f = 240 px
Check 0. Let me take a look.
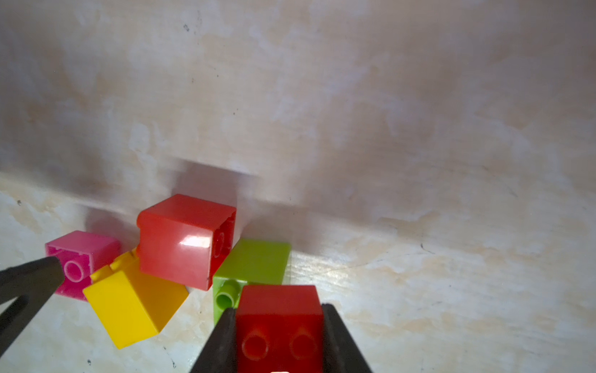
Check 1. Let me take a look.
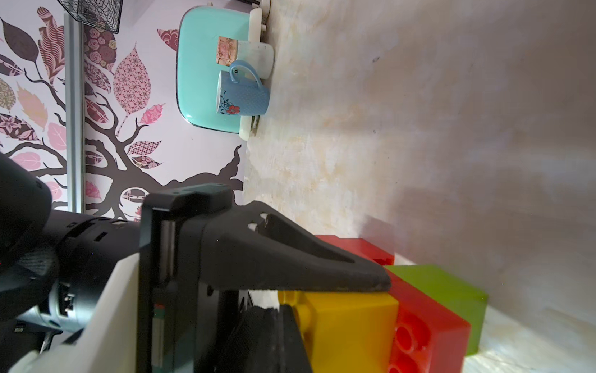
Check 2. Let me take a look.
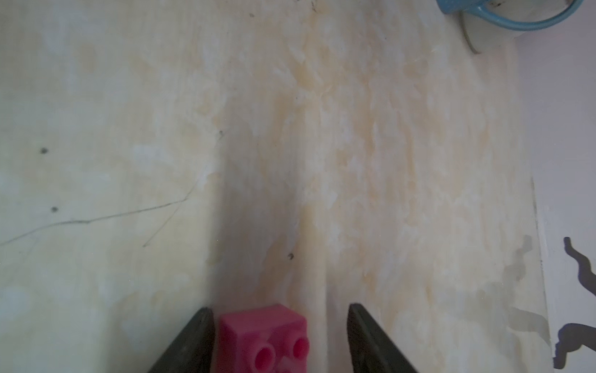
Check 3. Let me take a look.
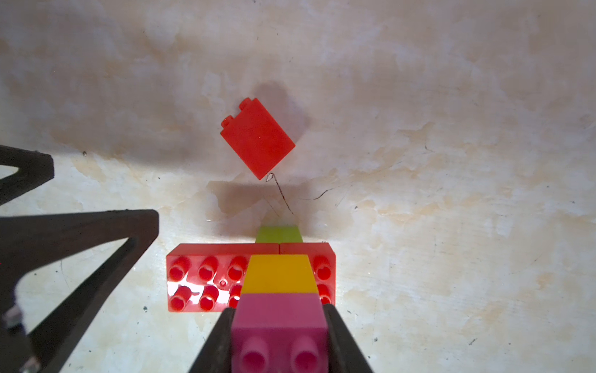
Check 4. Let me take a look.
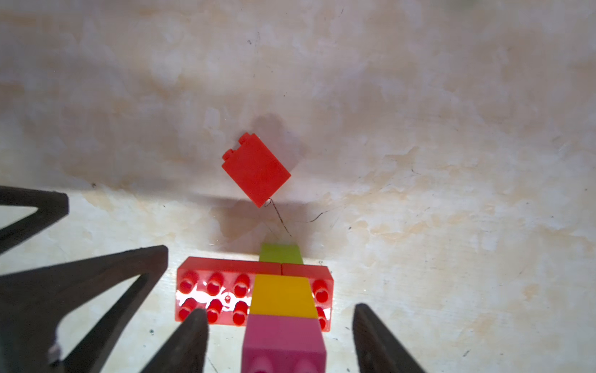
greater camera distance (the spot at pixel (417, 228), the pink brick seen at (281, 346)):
the spot at pixel (417, 228)
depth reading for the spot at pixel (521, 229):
22.2 centimeters
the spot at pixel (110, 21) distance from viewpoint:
17.9 centimeters
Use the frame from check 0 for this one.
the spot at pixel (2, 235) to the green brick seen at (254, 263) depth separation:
4.4 centimeters
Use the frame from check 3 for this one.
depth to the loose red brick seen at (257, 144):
15.4 centimeters
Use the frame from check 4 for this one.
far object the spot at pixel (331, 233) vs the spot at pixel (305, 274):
the spot at pixel (331, 233)
